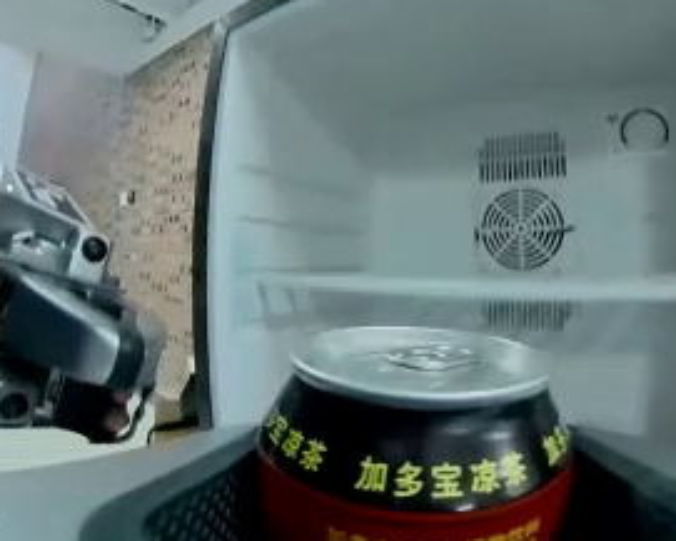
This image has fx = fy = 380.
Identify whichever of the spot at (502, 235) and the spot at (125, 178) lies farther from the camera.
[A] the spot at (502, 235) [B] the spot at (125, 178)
[B]
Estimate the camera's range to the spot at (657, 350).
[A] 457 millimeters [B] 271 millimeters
[B]
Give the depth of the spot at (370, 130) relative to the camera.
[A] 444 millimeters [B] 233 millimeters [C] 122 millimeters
[A]
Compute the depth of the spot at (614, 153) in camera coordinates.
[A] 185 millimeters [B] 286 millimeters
[B]
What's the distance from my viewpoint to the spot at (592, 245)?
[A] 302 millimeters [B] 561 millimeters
[A]
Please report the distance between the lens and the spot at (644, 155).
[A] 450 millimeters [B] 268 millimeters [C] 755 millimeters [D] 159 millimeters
[B]
